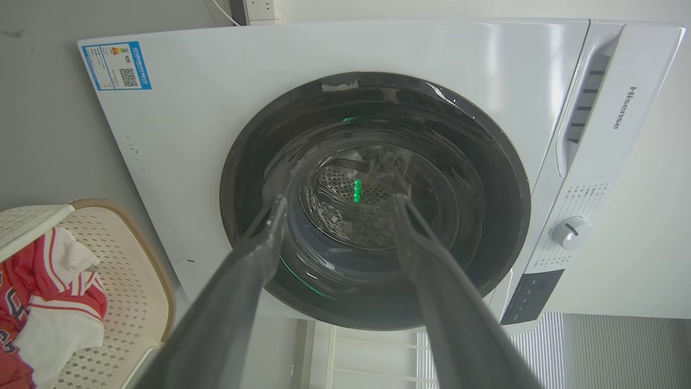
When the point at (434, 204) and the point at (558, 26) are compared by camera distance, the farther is the point at (434, 204).
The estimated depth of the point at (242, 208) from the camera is 46.0 centimetres.
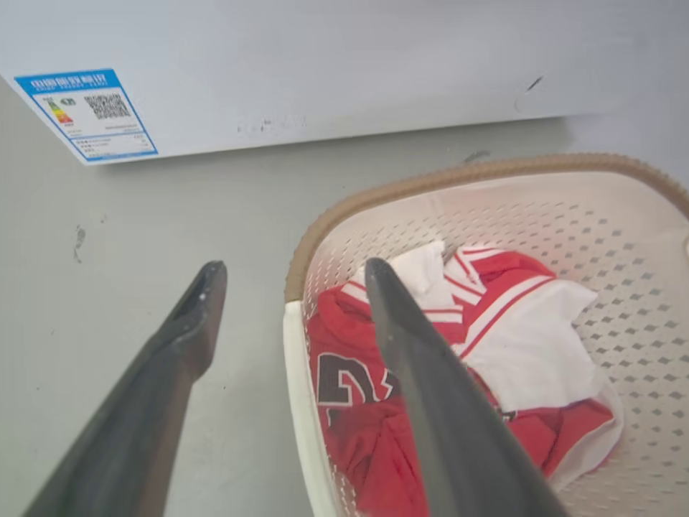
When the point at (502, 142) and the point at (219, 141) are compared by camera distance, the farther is the point at (502, 142).
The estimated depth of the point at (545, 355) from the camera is 32.3 centimetres.
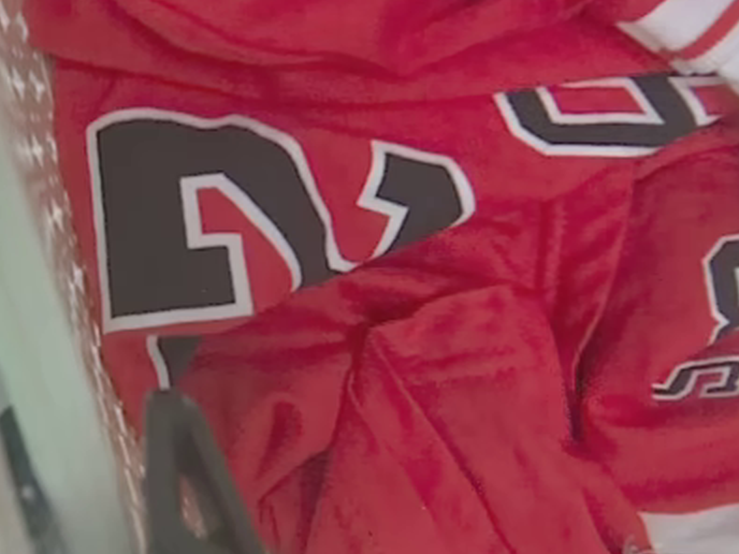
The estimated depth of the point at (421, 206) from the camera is 22.0 centimetres.
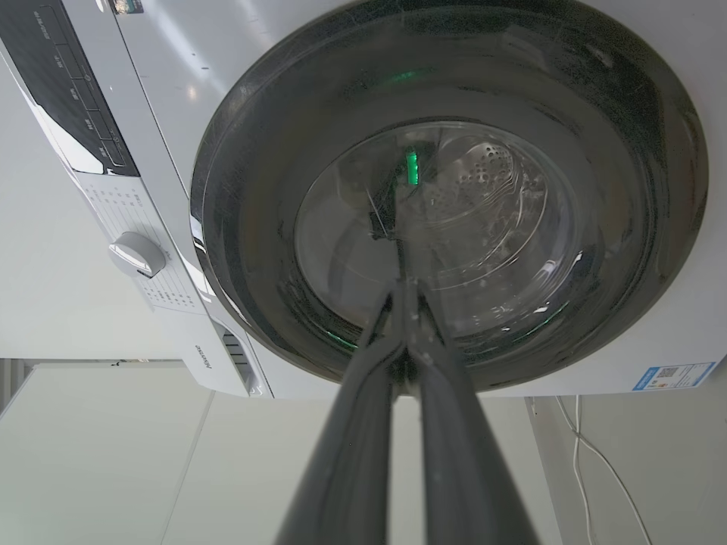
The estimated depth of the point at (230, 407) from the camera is 144.7 centimetres.
